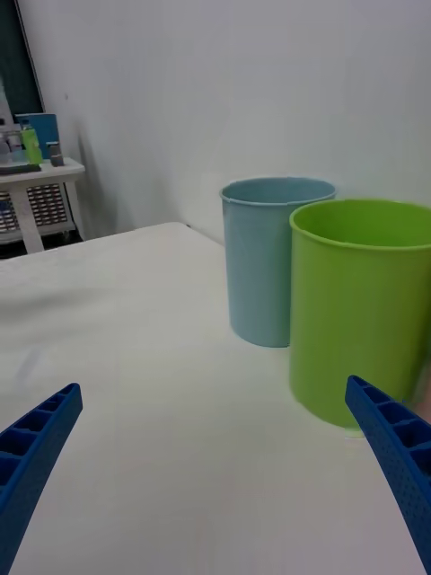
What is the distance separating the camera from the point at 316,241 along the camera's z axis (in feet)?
1.051

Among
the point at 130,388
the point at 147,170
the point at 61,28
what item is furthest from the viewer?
the point at 61,28

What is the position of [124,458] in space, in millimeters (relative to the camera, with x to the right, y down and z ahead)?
(-95, 183, 380)

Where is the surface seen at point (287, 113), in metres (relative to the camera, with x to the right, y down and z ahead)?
(0.128, -0.298, 0.592)

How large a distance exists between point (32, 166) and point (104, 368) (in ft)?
4.464

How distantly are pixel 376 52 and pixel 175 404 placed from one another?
50.7 cm

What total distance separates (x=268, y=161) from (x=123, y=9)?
0.780 meters

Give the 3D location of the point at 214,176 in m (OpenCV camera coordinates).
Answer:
(0.006, -0.279, 0.865)

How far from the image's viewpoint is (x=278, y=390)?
0.456 metres

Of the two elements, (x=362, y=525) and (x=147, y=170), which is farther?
(x=147, y=170)

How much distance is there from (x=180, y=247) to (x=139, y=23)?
63.9 cm

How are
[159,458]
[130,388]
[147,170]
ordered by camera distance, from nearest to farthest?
1. [159,458]
2. [130,388]
3. [147,170]

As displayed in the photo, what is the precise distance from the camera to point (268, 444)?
1.264 ft

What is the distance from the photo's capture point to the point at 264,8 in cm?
56.8

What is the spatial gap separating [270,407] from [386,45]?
18.17 inches

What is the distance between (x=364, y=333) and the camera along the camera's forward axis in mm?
333

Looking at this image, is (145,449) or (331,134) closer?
(145,449)

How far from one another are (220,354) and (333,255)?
270mm

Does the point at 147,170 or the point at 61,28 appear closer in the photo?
the point at 147,170

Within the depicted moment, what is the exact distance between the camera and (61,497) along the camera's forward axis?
34.5cm

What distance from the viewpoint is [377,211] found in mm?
421

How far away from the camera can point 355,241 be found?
44.4cm

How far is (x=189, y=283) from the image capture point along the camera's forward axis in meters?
0.742
